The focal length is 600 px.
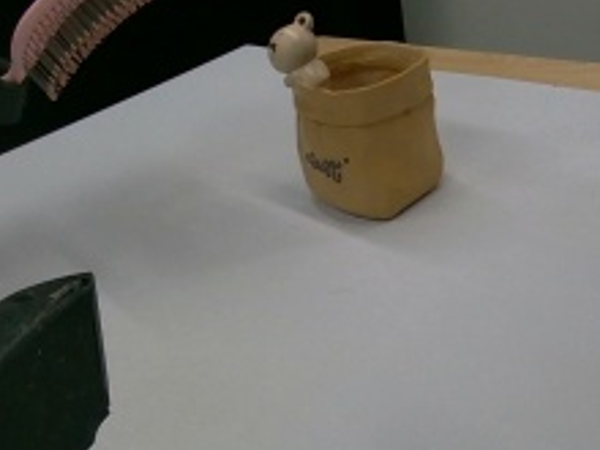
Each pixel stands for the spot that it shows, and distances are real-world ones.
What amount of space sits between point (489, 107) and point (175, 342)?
0.897 ft

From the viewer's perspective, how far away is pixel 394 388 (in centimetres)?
22.5

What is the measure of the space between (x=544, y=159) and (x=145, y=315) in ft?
0.787

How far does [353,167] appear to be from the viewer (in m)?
0.312

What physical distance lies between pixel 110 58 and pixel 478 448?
1.390 m

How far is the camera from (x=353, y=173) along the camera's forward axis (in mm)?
313

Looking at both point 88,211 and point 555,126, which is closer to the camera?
point 555,126

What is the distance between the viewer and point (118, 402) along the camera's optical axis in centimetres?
25.8

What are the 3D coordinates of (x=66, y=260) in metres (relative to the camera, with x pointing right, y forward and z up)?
(-0.145, 0.379, -0.023)

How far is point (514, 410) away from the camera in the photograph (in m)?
0.202

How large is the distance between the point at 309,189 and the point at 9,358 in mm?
315

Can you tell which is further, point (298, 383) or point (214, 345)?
point (214, 345)

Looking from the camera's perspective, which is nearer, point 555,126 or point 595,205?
point 595,205

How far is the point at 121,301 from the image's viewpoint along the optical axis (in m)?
0.324

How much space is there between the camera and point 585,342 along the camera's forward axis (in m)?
0.219

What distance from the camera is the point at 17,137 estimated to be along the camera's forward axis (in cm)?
132.9

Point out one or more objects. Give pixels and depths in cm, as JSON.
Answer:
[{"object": "pot", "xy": [369, 132], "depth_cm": 29.8}]

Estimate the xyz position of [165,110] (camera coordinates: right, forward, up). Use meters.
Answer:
(-0.128, 0.584, 0.109)
